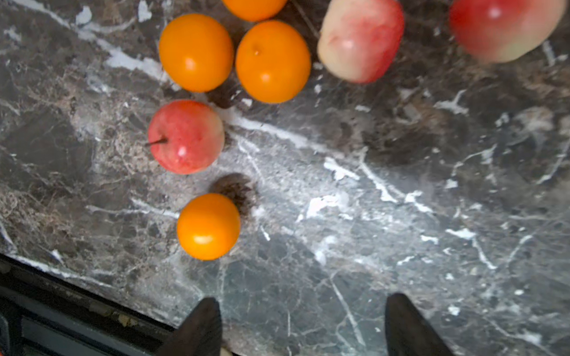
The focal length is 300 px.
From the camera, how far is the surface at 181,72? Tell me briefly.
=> It's about 5.2 inches away.
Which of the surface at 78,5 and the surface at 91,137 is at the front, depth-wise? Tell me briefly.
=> The surface at 78,5 is closest.
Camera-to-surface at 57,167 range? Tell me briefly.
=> Roughly 8.2 inches.
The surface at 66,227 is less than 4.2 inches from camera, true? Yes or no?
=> No.
